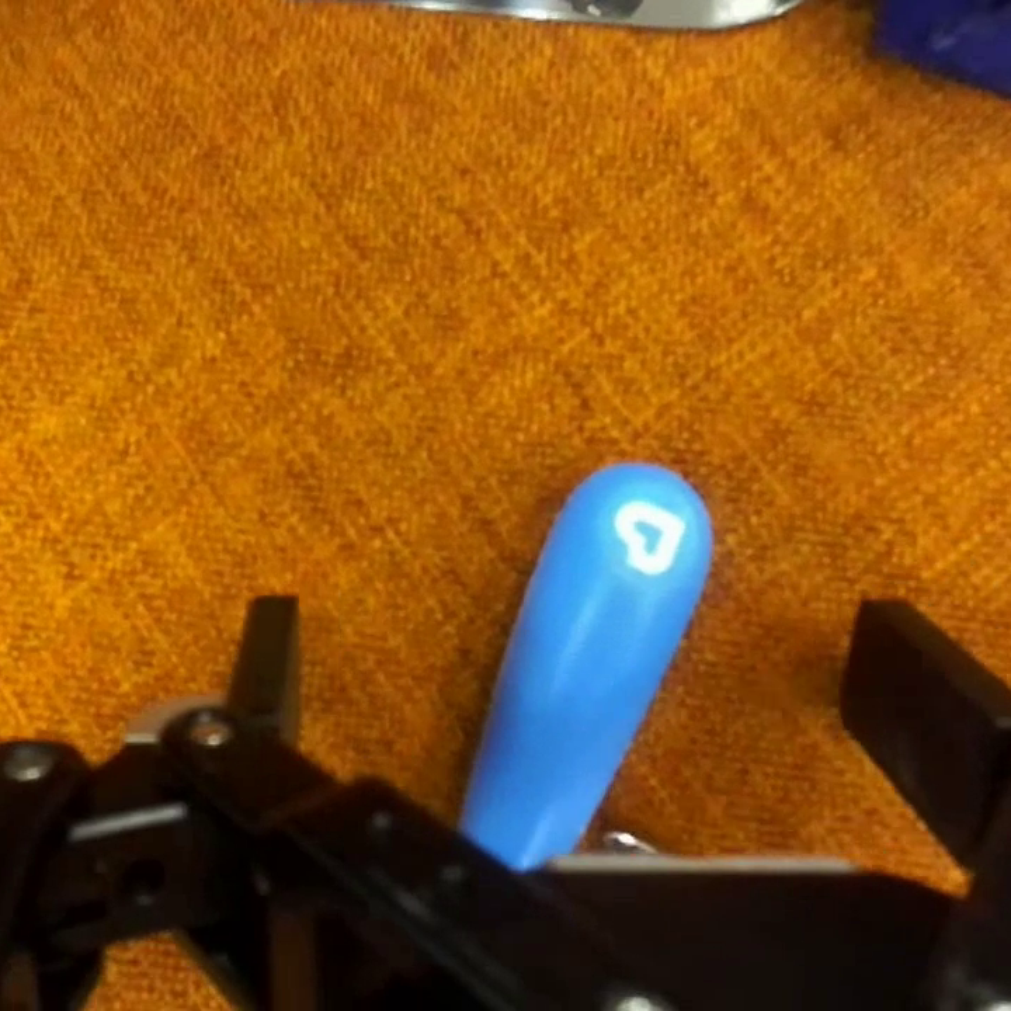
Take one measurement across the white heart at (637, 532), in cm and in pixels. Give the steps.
True size ≈ 1.0 cm
Endpoints: (614, 521), (678, 553)
Size in pixels = √((678 − 614)² + (553 − 521)²) = 72 px
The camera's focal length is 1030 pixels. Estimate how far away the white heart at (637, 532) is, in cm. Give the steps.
Distance = focal length × true size ÷ size in pixels = 1030 × 1.0 ÷ 72 = 14.3 cm
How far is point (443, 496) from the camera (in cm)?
16.9
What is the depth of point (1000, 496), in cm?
16.3
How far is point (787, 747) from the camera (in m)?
0.158
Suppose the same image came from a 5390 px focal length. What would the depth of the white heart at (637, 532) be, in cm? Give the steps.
Distance = focal length × true size ÷ size in pixels = 5390 × 1.0 ÷ 72 = 74.9 cm
